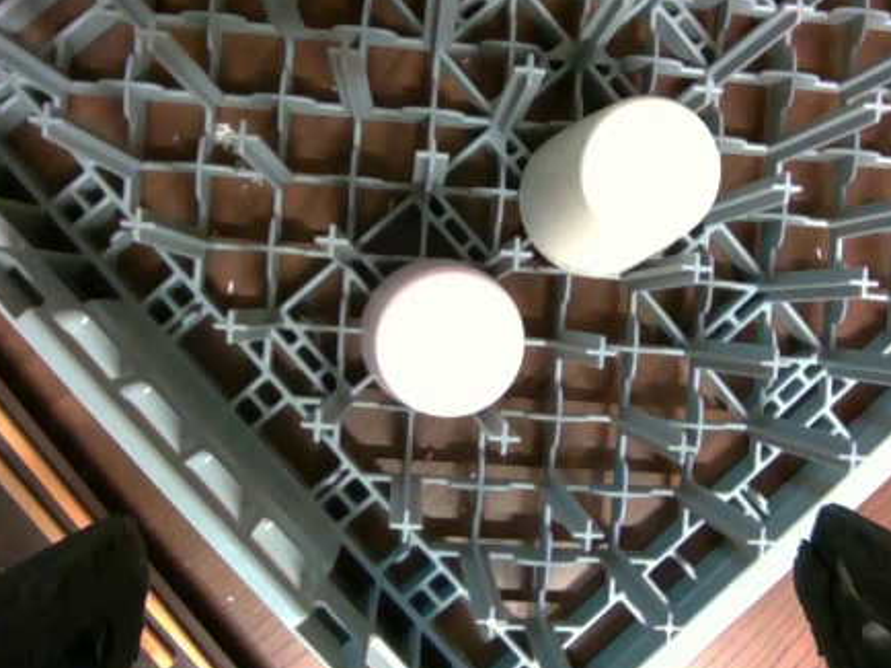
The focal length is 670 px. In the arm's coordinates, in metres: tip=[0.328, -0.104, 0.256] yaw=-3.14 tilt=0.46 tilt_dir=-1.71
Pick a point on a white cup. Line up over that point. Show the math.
White cup: pixel (621, 177)
Spot straight below the gripper: (429, 406)
Gap right in the image ~ 0.071 m
Gap up in the image ~ 0.098 m
Image right, in the arm's axes = (cos(yaw), sin(yaw)) = (cos(-3.14), sin(-3.14)) = (-1.000, -0.002)
Image up, in the arm's axes = (-sin(yaw), cos(yaw)) = (0.002, -1.000)
Move = gap right * image right + gap up * image up = 0.071 * (-1.000, -0.002) + 0.098 * (0.002, -1.000) = (-0.071, -0.098) m
Goal = tip + move = (0.328, -0.104) + (-0.071, -0.098) = (0.257, -0.202) m
Distance to move = sqrt((-0.071)**2 + (-0.098)**2) = 0.121 m
Lined up to begin with (within 0.02 m)? 0.121 >= 0.02, so no
